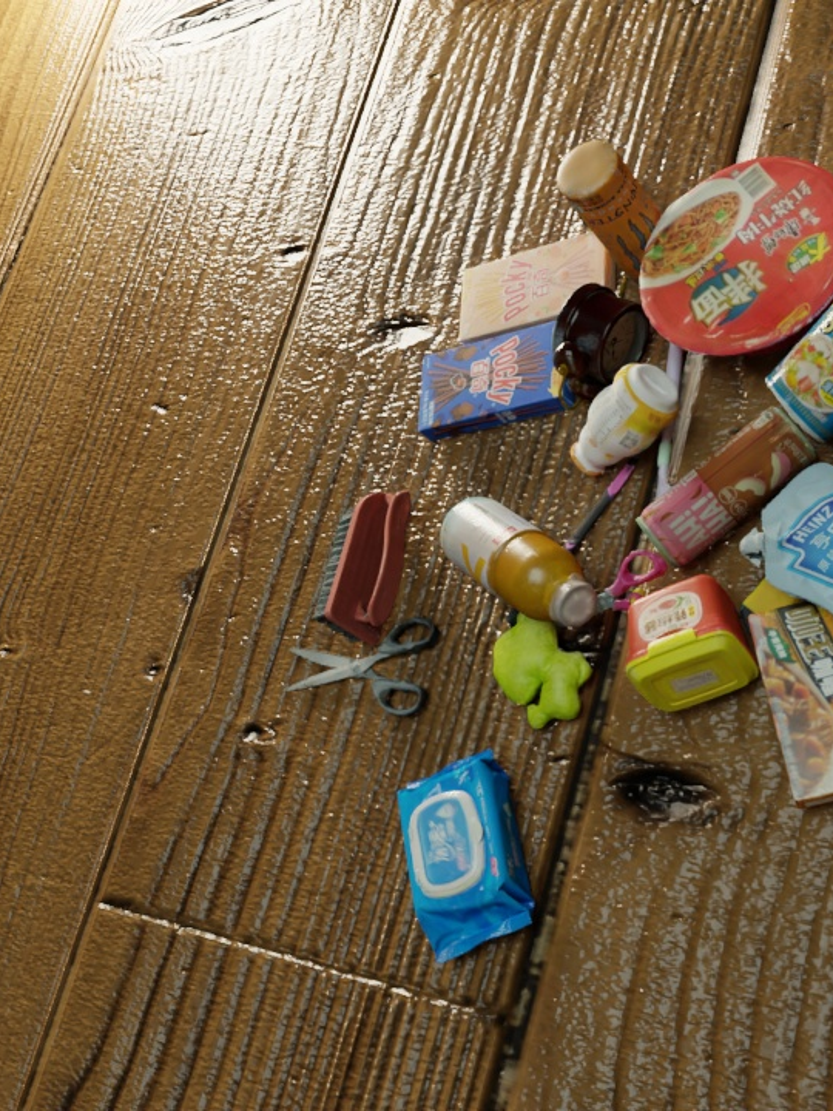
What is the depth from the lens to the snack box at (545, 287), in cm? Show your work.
Edge pixels: (460, 308), (611, 262)
Real size across the view: about 15.0 cm
Size in pixels = sqrt((611 - 460)^2 + (308 - 262)^2) = 158 px
Focal length: about 1420 px
Depth = focal length * real size / size in pixels = 1420 * 15.0 / 158 = 134.8 cm
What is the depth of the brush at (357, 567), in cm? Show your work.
Edge pixels: (404, 491), (347, 636)
Real size across the view: about 14.2 cm
Size in pixels = sqrt((404 - 347)^2 + (636 - 491)^2) = 156 px
Depth = focal length * real size / size in pixels = 1420 * 14.2 / 156 = 129.3 cm
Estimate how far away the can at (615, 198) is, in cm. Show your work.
Edge pixels: (560, 164), (640, 269)
Real size across the view: about 11.7 cm
Size in pixels = sqrt((640 - 560)^2 + (269 - 164)^2) = 132 px
Depth = focal length * real size / size in pixels = 1420 * 11.7 / 132 = 125.9 cm
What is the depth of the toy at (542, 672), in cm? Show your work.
Edge pixels: (500, 635), (577, 715)
Real size across the view: about 9.4 cm
Size in pixels = sqrt((577 - 500)^2 + (715 - 635)^2) = 111 px
Depth = focal length * real size / size in pixels = 1420 * 9.4 / 111 = 120.3 cm
